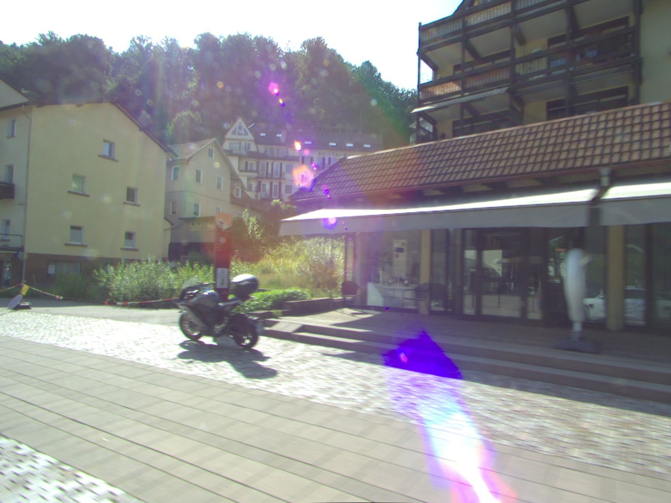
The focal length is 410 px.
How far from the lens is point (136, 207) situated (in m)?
36.7

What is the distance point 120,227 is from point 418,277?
102 feet

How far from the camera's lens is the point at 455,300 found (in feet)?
35.4

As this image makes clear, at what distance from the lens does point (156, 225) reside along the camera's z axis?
38510mm

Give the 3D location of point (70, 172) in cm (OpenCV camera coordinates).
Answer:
(-1954, -559, 3184)

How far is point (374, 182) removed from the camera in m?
10.6

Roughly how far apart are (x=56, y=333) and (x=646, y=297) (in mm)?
12587

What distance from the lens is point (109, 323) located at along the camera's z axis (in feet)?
36.2

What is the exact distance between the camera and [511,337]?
24.1ft

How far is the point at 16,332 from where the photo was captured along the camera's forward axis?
9.66 metres

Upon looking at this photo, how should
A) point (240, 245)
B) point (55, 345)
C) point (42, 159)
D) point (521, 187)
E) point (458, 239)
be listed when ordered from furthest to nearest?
point (240, 245) > point (42, 159) > point (458, 239) > point (521, 187) > point (55, 345)

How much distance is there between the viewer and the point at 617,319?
26.3 feet

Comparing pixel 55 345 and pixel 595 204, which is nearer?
pixel 595 204

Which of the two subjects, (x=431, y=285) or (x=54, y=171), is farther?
(x=54, y=171)

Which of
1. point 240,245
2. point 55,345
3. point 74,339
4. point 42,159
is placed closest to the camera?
point 55,345

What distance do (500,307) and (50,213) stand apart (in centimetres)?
3091

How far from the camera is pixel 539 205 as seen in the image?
20.9ft

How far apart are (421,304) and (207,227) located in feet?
120

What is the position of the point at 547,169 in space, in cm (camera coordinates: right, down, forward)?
(415, -155, 783)

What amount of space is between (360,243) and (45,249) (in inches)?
1051

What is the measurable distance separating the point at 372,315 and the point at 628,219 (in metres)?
6.29

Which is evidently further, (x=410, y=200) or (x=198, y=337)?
(x=410, y=200)

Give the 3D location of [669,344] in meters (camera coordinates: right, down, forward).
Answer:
(5.70, 1.53, 6.67)
